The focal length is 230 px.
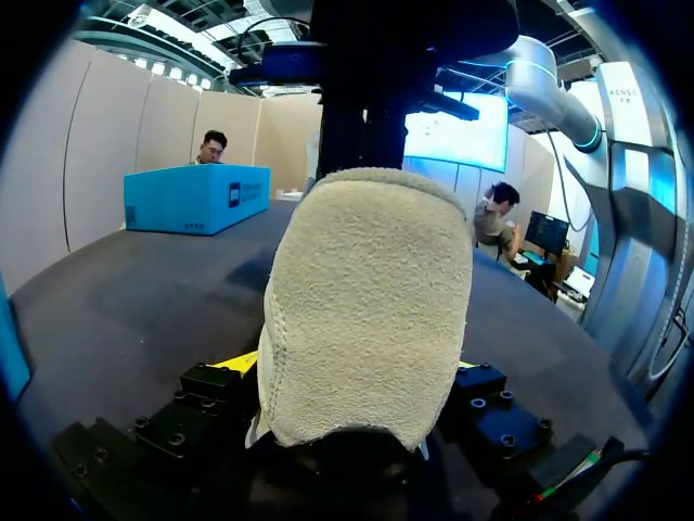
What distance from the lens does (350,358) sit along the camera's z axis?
5.4cm

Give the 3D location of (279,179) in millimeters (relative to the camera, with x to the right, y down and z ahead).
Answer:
(-740, -972, 2387)

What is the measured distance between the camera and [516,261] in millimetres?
1611

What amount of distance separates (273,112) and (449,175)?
205.7cm

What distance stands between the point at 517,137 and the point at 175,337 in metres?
2.958

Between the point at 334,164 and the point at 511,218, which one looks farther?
the point at 511,218

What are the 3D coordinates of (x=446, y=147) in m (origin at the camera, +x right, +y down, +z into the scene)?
(0.813, -0.953, 1.535)

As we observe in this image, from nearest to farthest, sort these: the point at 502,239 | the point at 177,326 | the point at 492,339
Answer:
the point at 177,326 < the point at 492,339 < the point at 502,239

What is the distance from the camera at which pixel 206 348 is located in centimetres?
14.1

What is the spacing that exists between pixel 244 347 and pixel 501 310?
29.8 centimetres

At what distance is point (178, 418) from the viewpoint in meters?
0.042

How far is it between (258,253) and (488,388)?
1.112 feet

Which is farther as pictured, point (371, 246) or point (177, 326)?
point (177, 326)

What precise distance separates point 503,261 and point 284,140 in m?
2.521

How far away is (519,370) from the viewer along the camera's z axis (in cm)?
14.5

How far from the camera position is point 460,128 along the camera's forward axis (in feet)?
4.638

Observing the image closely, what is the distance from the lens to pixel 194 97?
5.011 feet

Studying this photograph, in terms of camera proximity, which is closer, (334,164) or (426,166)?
(334,164)

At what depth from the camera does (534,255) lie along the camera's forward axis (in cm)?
184.8

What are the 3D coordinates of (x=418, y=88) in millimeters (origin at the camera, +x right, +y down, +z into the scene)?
(37, -91, 87)

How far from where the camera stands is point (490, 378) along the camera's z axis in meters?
0.063

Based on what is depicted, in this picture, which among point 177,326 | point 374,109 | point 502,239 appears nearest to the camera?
point 374,109

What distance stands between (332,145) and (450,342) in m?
0.098
